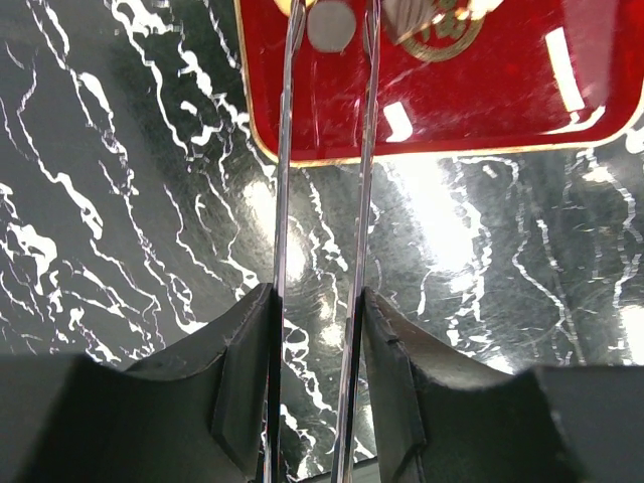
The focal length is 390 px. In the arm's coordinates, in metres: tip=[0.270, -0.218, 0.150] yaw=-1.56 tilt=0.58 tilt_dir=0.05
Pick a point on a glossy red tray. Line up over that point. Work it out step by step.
Glossy red tray: pixel (544, 74)
Spot straight below the gripper: (326, 217)
Gap right in the image ~ 0.137 m
Gap up in the image ~ 0.097 m
Image right, in the arm's axes = (cos(yaw), sin(yaw)) = (cos(-1.56), sin(-1.56)) = (0.011, -1.000)
Image up, in the arm's axes = (-sin(yaw), cos(yaw)) = (1.000, 0.011)
Move = gap right * image right + gap up * image up = 0.137 * (0.011, -1.000) + 0.097 * (1.000, 0.011) = (0.099, -0.136) m
Goal = tip + move = (0.270, -0.218) + (0.099, -0.136) = (0.369, -0.354) m
Length of the move = sqrt(0.099**2 + (-0.136)**2) = 0.168 m
Lined up to begin with (within 0.02 m)? 0.168 >= 0.02, so no
